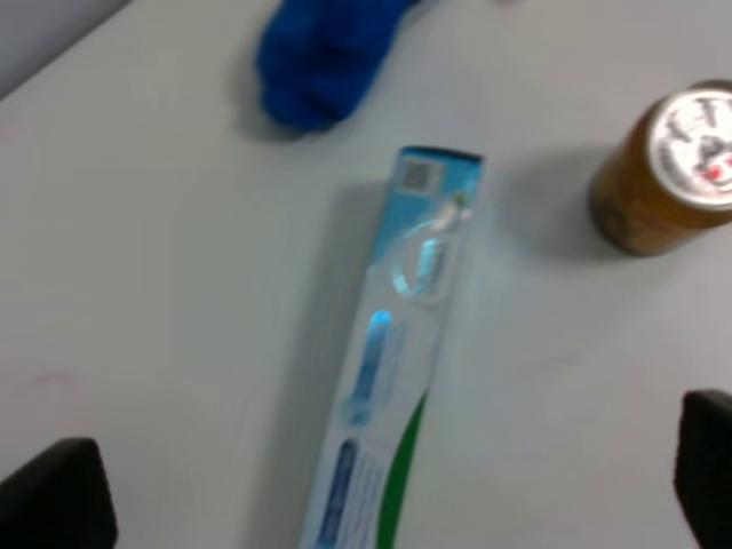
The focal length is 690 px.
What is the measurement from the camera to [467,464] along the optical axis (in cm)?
36.8

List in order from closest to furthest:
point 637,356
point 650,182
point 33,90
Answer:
point 650,182 → point 637,356 → point 33,90

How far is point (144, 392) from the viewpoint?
385 mm

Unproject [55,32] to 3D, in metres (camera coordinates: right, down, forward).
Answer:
(-0.187, -0.144, 0.413)

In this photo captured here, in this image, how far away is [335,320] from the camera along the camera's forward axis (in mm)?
384

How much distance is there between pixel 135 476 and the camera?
0.378 metres

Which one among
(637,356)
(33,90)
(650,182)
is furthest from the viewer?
(33,90)

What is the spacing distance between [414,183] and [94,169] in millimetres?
198

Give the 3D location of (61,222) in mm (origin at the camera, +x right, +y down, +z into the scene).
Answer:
(-180, -32, 403)

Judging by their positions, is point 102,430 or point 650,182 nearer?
point 650,182

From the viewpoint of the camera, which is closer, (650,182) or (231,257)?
(650,182)

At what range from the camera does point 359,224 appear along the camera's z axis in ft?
1.287

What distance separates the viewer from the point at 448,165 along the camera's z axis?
1.082 feet

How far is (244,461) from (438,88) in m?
0.234

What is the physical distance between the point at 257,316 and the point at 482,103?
0.572 ft

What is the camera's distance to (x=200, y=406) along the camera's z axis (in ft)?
1.252

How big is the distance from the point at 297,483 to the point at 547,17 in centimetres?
29.5

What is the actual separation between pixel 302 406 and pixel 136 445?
0.093 metres

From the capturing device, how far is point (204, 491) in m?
0.374

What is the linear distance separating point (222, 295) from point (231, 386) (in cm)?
5.1

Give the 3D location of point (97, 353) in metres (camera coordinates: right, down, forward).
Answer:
(-0.153, 0.043, 0.390)

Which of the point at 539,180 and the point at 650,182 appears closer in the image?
the point at 650,182

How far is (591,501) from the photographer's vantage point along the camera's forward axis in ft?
1.183
